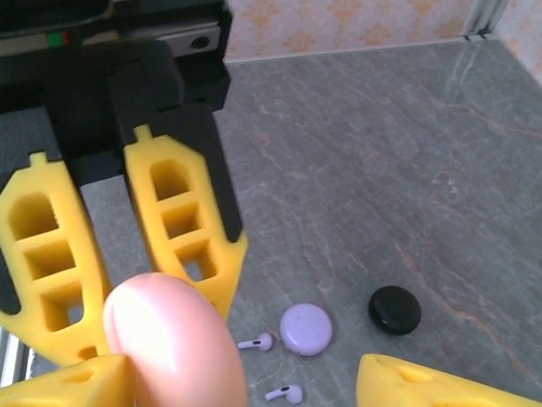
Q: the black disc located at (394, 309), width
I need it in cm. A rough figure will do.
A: Around 5 cm, I'd say.
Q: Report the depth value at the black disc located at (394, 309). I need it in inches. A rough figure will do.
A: That's 16 in.
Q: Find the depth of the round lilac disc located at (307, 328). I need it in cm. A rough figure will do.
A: Estimated at 39 cm.
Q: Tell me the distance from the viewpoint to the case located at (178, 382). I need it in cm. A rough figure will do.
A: It's roughly 8 cm from the lens.
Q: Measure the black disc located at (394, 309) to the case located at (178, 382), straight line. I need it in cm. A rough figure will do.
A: 36 cm or so.
